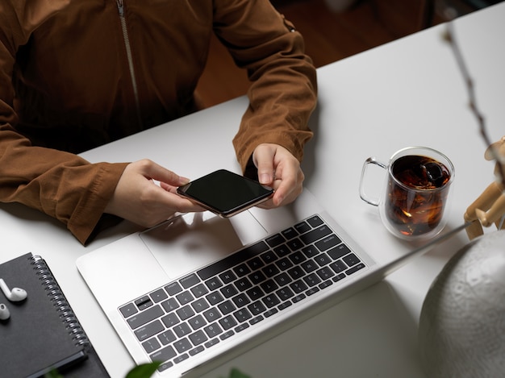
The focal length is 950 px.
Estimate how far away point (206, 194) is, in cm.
111.4
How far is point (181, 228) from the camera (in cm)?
114.4
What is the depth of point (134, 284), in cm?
108.4
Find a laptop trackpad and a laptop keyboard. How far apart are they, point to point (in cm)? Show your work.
Laptop trackpad: at (200, 240), depth ≈ 112.9 cm
Laptop keyboard: at (238, 290), depth ≈ 107.4 cm
Difference across the image ≈ 7.1 cm
Depth difference = 112.9 − 107.4 = 5.5 cm
Total distance = √(difference across the image² + depth difference²) = √(7.1² + 5.5²) = 9.0 cm
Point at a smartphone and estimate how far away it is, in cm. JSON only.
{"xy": [225, 193], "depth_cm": 111.2}
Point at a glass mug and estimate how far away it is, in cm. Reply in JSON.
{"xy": [413, 192], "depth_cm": 108.7}
